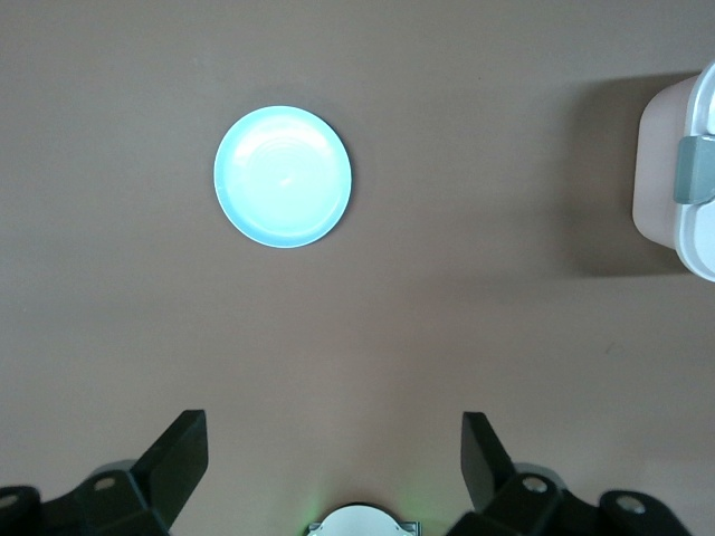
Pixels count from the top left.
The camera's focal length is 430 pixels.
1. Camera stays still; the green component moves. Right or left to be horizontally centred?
left
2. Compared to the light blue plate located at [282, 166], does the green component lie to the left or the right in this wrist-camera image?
right
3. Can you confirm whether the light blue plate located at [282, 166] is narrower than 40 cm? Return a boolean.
True
